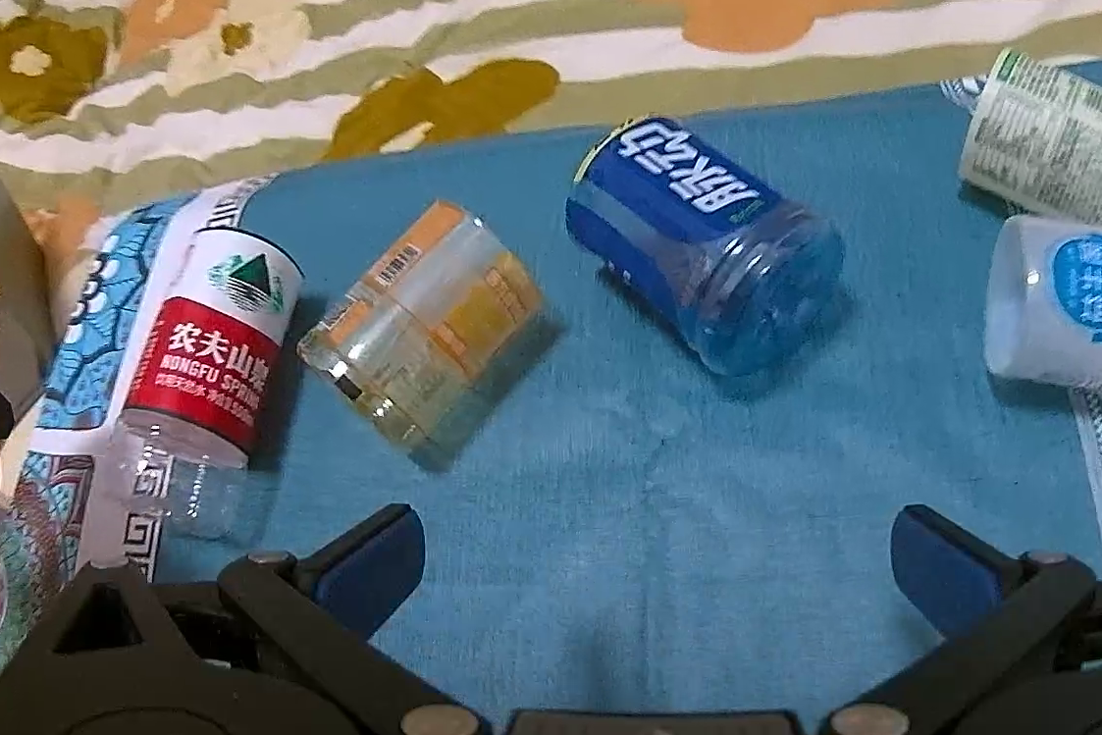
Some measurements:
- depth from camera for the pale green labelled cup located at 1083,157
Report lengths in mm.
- 236 mm
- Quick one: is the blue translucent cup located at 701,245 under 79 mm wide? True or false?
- true
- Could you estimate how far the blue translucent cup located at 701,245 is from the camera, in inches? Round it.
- 9 in
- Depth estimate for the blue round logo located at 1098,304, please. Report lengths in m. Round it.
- 0.20 m
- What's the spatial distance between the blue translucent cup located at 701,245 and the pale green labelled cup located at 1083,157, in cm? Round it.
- 15 cm
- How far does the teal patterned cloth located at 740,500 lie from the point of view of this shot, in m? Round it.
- 0.25 m
